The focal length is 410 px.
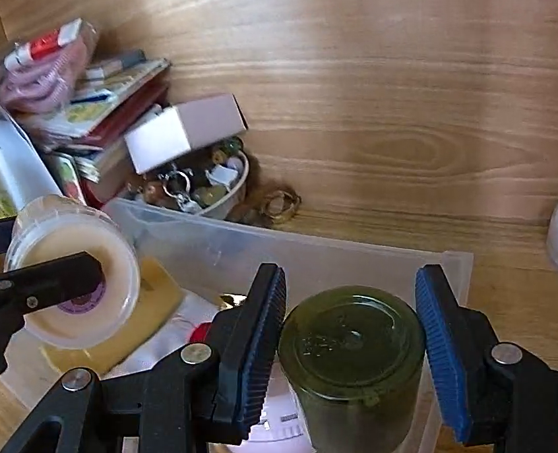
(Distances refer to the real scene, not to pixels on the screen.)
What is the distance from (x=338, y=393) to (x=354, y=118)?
0.239 m

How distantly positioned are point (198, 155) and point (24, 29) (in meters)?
0.315

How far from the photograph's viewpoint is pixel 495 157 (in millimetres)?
263

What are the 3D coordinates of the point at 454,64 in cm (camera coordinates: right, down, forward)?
(11.3, -10.6, 23.4)

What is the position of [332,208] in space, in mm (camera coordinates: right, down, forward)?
(46, -15, 354)

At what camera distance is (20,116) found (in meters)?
0.310

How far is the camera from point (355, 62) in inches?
10.41

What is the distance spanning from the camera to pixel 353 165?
0.322m

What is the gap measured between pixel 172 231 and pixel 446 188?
0.211 metres

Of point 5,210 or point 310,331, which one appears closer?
point 310,331

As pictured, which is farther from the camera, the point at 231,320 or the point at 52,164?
the point at 52,164

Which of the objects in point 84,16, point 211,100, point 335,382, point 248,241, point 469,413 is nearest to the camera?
point 469,413

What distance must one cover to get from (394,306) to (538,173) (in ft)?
0.740

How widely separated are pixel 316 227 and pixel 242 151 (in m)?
0.094

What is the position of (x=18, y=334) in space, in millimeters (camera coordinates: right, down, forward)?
(-177, 76, 226)

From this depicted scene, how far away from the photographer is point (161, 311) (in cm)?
25.2

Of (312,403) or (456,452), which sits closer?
(312,403)

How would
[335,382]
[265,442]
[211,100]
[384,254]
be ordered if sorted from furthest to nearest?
[211,100]
[384,254]
[265,442]
[335,382]

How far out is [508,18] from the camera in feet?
0.645

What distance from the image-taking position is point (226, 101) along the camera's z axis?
1.050 ft

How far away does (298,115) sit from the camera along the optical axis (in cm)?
31.3

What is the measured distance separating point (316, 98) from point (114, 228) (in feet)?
0.618

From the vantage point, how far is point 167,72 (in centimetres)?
34.1
